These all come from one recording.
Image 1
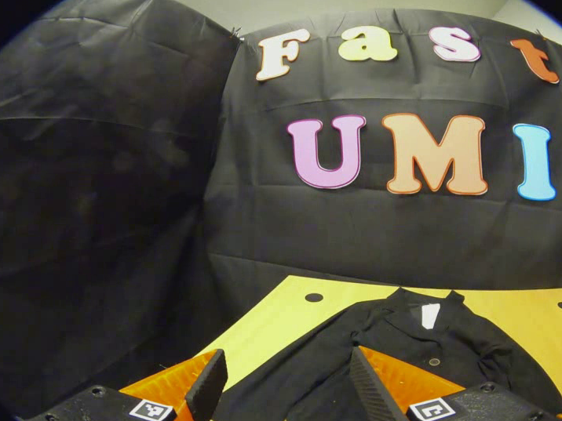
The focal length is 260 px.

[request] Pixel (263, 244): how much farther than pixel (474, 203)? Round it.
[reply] 0.36 meters
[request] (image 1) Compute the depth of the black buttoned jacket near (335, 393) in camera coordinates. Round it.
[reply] 0.27 meters
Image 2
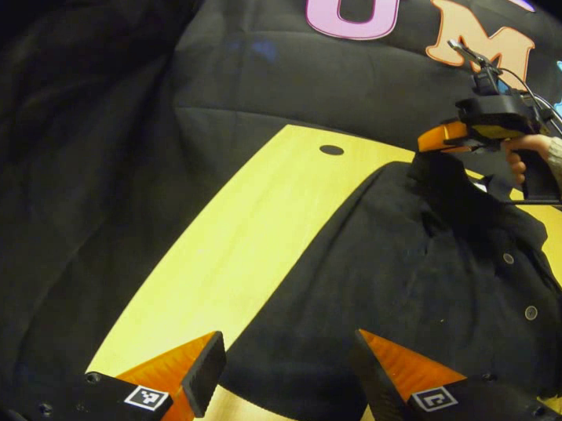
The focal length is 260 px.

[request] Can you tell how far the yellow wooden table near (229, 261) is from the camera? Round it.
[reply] 0.23 meters
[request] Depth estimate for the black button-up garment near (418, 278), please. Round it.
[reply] 0.22 meters
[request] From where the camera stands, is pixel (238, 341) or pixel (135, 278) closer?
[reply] pixel (238, 341)
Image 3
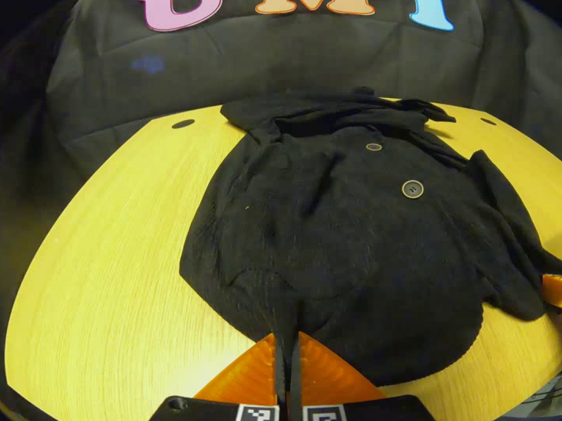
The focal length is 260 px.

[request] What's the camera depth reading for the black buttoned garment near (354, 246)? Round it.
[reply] 0.16 meters
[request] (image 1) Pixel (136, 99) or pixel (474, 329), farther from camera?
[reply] pixel (136, 99)
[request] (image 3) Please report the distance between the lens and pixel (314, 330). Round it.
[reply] 0.12 meters
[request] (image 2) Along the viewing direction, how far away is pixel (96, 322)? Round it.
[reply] 0.38 meters
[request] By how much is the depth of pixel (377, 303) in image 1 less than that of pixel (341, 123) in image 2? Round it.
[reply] 0.11 meters
